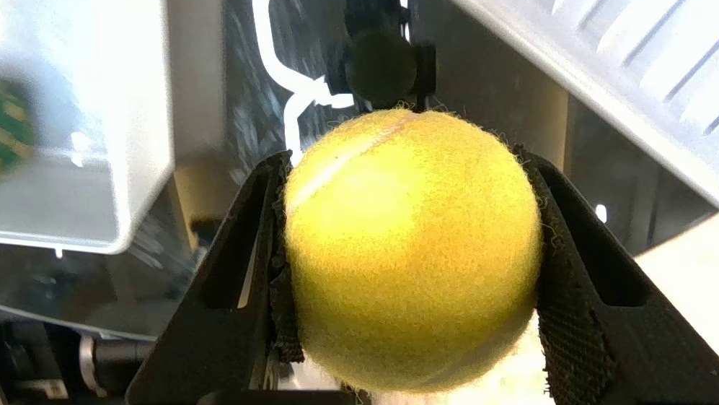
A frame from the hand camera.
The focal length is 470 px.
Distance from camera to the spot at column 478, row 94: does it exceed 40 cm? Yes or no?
No.
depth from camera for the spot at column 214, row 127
Around 26.5 cm.
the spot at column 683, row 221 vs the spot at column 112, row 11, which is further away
The spot at column 683, row 221.
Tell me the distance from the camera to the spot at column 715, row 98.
Around 24.7 cm.
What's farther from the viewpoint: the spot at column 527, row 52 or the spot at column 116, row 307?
The spot at column 116, row 307.
